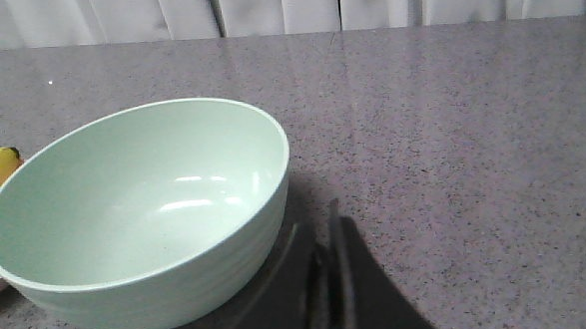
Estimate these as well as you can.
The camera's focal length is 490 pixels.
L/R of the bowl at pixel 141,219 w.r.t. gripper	Left
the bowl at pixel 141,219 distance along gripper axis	25.8cm
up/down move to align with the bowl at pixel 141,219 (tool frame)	Down by 14.8cm
